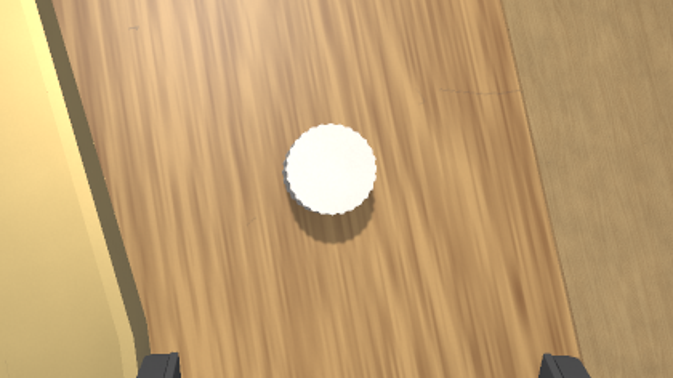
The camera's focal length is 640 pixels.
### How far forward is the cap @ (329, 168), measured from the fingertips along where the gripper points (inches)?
The cap @ (329, 168) is 3.0 in ahead.

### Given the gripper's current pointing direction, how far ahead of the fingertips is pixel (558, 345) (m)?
About 0.070 m, forward only.

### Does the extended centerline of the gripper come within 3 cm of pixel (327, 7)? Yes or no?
no

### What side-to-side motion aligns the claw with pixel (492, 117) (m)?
That's 0.056 m right.

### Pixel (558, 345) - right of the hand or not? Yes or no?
yes

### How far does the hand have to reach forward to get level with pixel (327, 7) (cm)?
12.6 cm.

